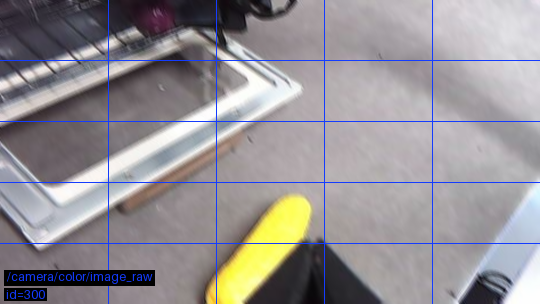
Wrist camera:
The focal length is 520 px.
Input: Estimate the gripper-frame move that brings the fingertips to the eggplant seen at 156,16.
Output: Left: 0.151m, up: 0.019m and forward: 0.413m.
